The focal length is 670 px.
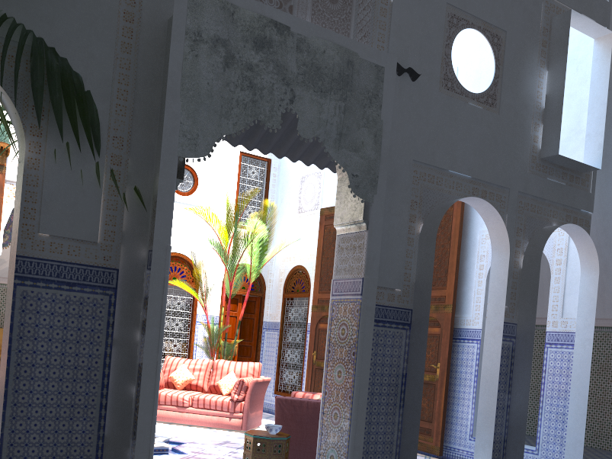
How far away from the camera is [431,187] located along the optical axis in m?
4.22

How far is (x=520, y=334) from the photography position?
4523 mm

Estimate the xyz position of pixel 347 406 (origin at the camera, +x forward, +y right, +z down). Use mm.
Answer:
(3427, 223, 927)

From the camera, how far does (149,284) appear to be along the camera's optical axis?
286 centimetres

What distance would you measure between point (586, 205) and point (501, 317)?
1320 mm

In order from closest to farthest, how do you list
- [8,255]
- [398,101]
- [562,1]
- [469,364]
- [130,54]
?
[130,54], [398,101], [562,1], [469,364], [8,255]

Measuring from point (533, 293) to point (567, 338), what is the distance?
0.79 metres

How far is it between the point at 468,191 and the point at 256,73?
1.76 meters

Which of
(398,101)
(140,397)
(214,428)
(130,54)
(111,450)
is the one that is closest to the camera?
(140,397)

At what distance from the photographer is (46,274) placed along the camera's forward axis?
2899mm

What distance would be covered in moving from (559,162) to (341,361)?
2.35 meters

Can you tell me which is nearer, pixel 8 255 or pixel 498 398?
pixel 498 398

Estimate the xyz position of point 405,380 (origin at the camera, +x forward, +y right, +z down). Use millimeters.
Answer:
(3973, 608, 911)

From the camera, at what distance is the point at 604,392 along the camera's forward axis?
23.3 ft

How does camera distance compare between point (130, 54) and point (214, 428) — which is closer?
point (130, 54)

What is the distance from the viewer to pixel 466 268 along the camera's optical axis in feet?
19.8

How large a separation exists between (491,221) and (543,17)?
5.02 ft

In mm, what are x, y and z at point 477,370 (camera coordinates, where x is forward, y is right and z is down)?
(5679, 1482, 1206)

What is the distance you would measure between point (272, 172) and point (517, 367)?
17.1 feet

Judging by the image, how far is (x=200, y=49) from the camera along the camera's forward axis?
310 cm

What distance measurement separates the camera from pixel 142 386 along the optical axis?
2.79 metres

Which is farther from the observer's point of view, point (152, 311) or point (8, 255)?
point (8, 255)

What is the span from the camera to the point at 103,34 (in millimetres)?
3164
